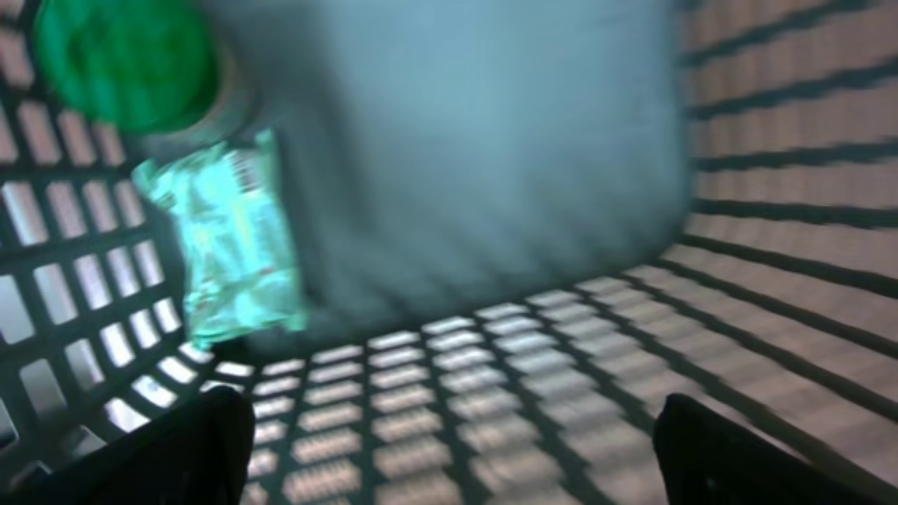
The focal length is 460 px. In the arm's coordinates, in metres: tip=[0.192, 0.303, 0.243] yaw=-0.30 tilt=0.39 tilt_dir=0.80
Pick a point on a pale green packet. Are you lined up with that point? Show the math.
Pale green packet: pixel (230, 246)
Spot straight below the gripper: (389, 267)
Error right in the picture: about -0.095 m
Error up in the picture: about 0.018 m
Picture right, in the arm's axes = (cos(yaw), sin(yaw)) = (cos(-0.30), sin(-0.30)) = (0.955, -0.296)
Picture up, in the arm's axes = (-sin(yaw), cos(yaw)) = (0.296, 0.955)
Move = error right * picture right + error up * picture up = -0.095 * (0.955, -0.296) + 0.018 * (0.296, 0.955) = (-0.085, 0.045) m
New position = tip + move = (0.192, 0.303) + (-0.085, 0.045) = (0.107, 0.348) m
Distance to move = sqrt((-0.085)^2 + 0.045^2) = 0.096 m
Lined up (within 0.02 m)? 0.096 >= 0.02, so no
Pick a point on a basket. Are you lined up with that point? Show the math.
Basket: pixel (786, 167)
Spot straight below the gripper: (389, 267)
Error right in the picture: about 0.210 m
Error up in the picture: about 0.065 m
Picture right, in the arm's axes = (cos(yaw), sin(yaw)) = (cos(-0.30), sin(-0.30)) = (0.955, -0.296)
Picture up, in the arm's axes = (-sin(yaw), cos(yaw)) = (0.296, 0.955)
Move = error right * picture right + error up * picture up = 0.210 * (0.955, -0.296) + 0.065 * (0.296, 0.955) = (0.220, 0.000) m
New position = tip + move = (0.192, 0.303) + (0.220, 0.000) = (0.412, 0.303) m
Distance to move = sqrt(0.220^2 + 0.000^2) = 0.220 m
Lined up (within 0.02 m)? 0.220 >= 0.02, so no
